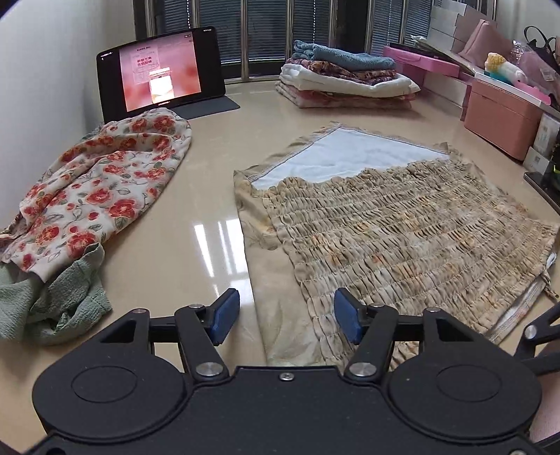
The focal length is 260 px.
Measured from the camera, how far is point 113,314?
148mm

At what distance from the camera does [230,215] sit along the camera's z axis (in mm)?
226

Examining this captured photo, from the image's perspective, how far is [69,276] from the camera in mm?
134

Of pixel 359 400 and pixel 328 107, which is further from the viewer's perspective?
pixel 328 107

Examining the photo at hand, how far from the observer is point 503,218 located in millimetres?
232

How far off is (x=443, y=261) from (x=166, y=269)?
0.222m

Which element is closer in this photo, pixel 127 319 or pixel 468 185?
pixel 127 319

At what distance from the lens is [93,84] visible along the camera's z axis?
0.417 metres

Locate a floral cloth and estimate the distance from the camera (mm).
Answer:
(101, 182), 230 mm

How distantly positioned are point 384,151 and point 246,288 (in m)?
0.273

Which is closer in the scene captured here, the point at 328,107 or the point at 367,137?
the point at 367,137

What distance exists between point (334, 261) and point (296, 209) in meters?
0.066

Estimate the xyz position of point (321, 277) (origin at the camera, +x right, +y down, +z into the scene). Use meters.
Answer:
(0.024, 0.033, 0.180)

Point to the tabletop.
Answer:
[195, 213]

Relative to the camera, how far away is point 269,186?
260 millimetres

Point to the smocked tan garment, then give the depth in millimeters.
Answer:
(403, 230), 215 millimeters

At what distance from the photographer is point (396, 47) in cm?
61.5

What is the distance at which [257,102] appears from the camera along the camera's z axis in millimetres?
490

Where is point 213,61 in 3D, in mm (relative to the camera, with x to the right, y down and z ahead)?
(-170, -386, 491)

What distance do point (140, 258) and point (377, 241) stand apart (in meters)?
0.195
